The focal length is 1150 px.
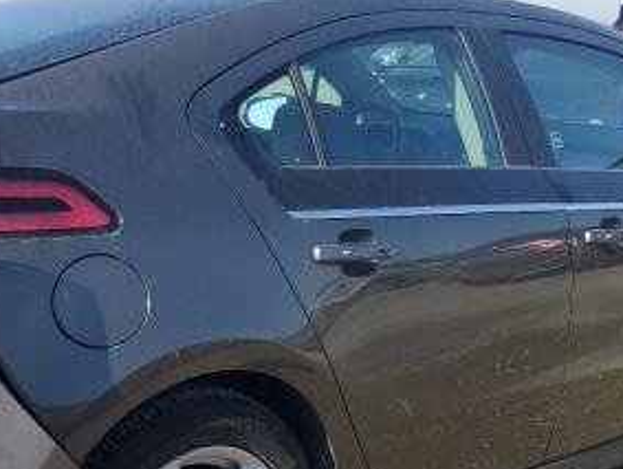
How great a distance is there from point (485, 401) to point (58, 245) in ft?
4.63

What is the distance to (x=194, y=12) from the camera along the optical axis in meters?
2.85

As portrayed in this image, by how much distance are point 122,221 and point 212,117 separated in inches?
15.8

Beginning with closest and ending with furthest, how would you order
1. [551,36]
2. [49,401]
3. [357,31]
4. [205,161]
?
[49,401], [205,161], [357,31], [551,36]

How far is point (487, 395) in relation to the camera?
3143 millimetres

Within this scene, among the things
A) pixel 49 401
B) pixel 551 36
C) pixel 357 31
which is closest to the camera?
pixel 49 401

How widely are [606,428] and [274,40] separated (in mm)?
1692

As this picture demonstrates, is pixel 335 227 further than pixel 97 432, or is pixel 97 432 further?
pixel 335 227

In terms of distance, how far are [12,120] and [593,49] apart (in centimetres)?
218

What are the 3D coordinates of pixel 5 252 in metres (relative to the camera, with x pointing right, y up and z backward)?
(-0.58, -0.03, -2.13)

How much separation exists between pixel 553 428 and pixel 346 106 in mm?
1177

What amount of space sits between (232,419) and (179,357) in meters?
0.24

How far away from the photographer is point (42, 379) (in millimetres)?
2148

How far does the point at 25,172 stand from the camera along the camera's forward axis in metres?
2.22

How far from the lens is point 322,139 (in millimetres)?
2841

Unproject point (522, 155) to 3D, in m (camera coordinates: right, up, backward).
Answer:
(0.59, 0.22, -3.35)

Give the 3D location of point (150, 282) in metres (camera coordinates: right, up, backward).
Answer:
(-0.33, -0.10, -2.32)

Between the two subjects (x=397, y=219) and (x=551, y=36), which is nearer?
(x=397, y=219)

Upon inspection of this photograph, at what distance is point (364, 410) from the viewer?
2800 mm

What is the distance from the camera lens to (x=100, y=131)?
2391 mm

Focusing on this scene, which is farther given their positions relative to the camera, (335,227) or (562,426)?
(562,426)

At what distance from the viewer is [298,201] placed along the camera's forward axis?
8.81 feet

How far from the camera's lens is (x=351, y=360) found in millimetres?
2729
